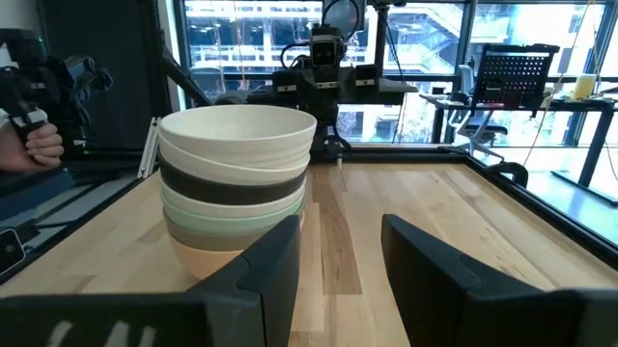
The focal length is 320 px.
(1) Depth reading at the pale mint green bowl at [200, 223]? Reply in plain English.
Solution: About 0.281 metres.
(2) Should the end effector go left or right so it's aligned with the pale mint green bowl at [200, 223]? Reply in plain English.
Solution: Left!
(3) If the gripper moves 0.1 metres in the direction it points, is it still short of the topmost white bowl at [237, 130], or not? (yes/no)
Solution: yes
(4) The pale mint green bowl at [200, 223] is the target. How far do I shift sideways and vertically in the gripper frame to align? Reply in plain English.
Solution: Go 0.113 metres left and 0.084 metres down.
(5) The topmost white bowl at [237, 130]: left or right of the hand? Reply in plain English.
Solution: The answer is left.
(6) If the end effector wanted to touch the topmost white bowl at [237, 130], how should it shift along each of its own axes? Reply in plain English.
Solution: The gripper should go 0.099 metres left, 0.023 metres down and 0.253 metres forward.
